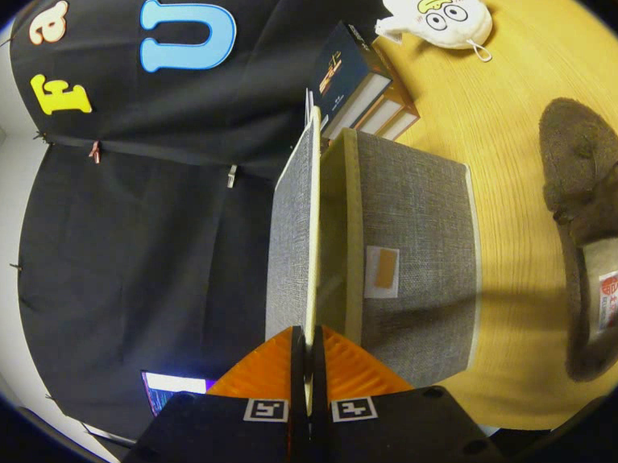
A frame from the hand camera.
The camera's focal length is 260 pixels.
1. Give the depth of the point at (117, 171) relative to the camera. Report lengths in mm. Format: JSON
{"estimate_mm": 961}
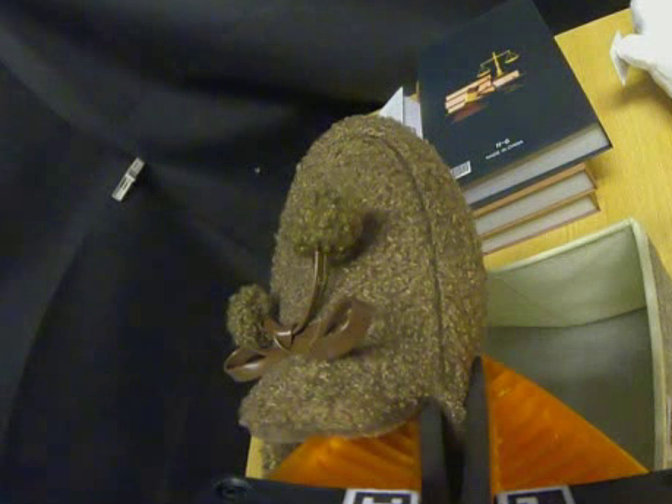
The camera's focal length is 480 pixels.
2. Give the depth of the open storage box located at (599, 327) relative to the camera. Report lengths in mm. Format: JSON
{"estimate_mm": 358}
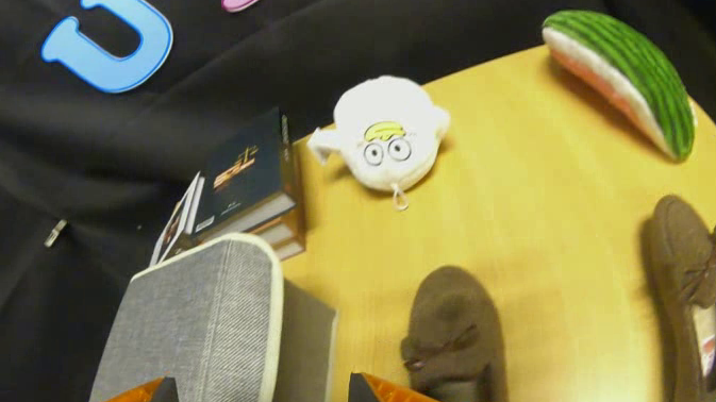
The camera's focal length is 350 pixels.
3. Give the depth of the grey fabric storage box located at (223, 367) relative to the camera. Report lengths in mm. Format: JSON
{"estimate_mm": 206}
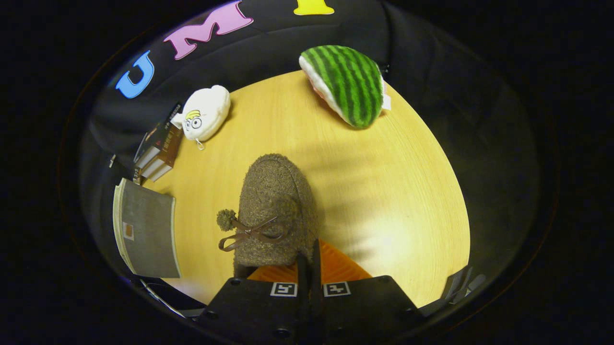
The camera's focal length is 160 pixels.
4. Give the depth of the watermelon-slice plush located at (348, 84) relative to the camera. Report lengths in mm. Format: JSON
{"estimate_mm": 204}
